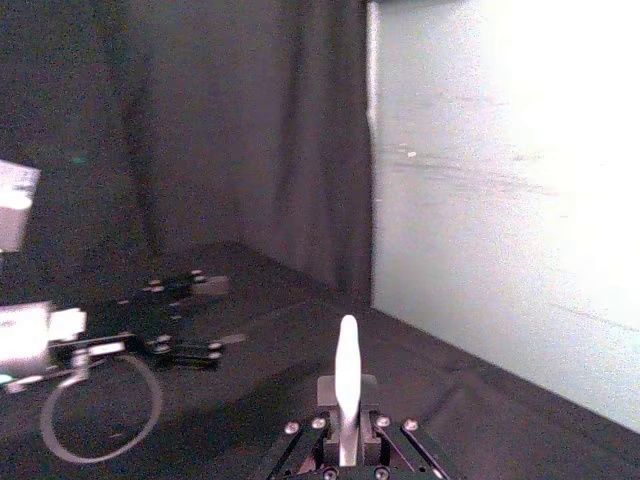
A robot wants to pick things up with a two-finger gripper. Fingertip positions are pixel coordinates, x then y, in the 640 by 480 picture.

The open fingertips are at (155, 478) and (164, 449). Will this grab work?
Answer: No

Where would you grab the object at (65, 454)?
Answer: [[66, 439], [84, 411]]

